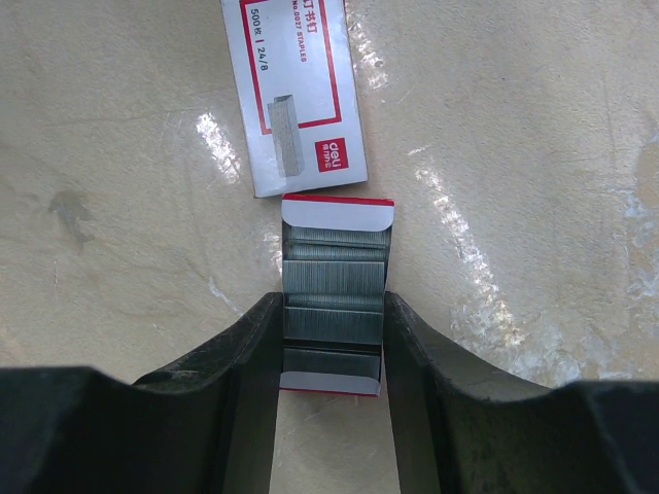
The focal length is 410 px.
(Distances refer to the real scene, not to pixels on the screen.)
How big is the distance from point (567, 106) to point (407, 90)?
0.182 feet

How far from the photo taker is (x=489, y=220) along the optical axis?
14.5 cm

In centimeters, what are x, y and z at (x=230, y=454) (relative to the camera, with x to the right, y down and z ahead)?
(-1.8, 3.4, 6.8)

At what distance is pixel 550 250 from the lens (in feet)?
0.478

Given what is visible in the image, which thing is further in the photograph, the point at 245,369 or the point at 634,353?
the point at 634,353

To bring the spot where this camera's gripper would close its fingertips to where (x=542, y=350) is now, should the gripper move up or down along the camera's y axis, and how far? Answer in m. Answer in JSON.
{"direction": "down", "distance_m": 0.019}

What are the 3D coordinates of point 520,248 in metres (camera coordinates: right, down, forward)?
(0.066, -0.002, 0.146)

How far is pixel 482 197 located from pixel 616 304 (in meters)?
0.064

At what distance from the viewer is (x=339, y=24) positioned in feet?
0.420

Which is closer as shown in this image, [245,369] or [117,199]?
[245,369]

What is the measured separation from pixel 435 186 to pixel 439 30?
0.173 feet

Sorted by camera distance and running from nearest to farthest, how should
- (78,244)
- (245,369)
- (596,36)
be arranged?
(245,369), (596,36), (78,244)

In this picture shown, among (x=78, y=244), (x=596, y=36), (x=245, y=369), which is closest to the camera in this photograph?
(x=245, y=369)

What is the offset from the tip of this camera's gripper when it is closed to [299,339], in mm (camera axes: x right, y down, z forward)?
(-12, 12, -8)

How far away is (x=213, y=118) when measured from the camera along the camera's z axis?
0.145 m

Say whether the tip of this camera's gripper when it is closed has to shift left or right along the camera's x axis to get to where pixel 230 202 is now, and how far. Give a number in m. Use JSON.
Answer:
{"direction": "left", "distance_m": 0.038}

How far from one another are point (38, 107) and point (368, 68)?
0.122m

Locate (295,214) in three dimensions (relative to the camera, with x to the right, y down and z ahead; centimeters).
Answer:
(-1.4, -1.3, 13.5)

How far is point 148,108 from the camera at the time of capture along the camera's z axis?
0.146m

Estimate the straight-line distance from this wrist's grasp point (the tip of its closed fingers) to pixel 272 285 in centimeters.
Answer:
2.4

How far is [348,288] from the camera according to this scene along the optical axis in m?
0.137

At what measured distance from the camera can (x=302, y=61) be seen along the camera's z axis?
0.426ft

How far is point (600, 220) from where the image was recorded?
5.63 inches

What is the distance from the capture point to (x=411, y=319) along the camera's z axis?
0.369ft

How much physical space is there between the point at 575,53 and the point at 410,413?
13.0 centimetres

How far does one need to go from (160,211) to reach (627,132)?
0.169 m

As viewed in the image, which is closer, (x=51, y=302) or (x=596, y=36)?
(x=596, y=36)
